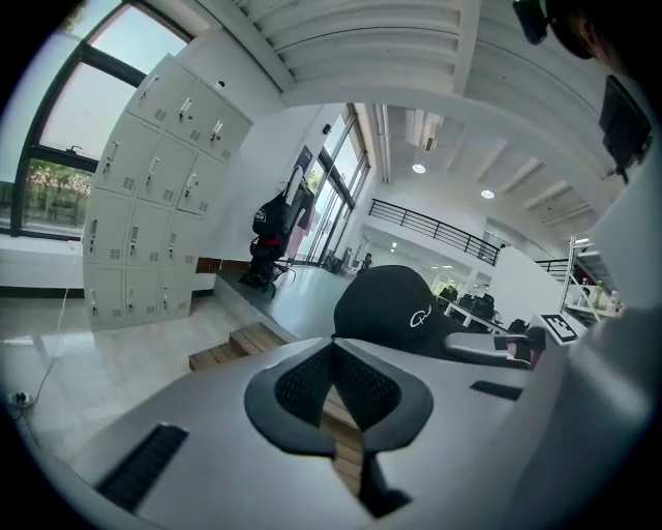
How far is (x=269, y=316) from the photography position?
140.5 centimetres

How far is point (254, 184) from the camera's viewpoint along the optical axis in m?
1.805

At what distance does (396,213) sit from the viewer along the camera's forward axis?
648.2 cm

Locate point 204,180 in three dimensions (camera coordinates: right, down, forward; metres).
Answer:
(-0.961, -0.627, 0.917)

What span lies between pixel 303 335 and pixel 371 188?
6531 mm

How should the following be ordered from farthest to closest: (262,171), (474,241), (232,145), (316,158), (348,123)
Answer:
1. (474,241)
2. (348,123)
3. (316,158)
4. (262,171)
5. (232,145)

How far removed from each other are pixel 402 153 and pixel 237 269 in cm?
729.5

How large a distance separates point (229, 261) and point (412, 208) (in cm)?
693.8

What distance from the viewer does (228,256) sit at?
1.882 meters

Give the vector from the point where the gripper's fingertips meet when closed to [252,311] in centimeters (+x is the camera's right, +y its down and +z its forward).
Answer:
(-78.6, 42.6, 132.5)

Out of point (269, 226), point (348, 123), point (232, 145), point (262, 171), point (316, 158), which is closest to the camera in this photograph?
point (232, 145)

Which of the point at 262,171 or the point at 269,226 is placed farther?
the point at 262,171

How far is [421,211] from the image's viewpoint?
6046 millimetres

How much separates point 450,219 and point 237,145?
744.5cm

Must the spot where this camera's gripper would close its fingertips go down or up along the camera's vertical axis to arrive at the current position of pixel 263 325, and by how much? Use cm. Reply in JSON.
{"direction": "down", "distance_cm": 54.4}

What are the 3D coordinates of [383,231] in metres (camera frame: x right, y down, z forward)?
(2.299, -1.399, 6.632)

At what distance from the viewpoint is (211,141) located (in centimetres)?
81.1

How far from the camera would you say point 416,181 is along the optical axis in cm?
608.8

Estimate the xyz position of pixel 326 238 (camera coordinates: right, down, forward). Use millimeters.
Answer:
(-151, -802, 5074)

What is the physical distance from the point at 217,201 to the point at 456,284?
29.051 ft

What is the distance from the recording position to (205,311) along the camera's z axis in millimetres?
1401

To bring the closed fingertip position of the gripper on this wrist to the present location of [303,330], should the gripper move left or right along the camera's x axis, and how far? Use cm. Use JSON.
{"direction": "left", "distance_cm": 27.2}

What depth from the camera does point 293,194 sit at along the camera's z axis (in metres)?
1.718

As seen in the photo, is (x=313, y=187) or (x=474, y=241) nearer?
(x=313, y=187)

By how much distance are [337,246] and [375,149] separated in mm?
3891

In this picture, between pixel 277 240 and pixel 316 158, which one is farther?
pixel 316 158

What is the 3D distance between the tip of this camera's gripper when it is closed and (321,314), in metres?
1.992
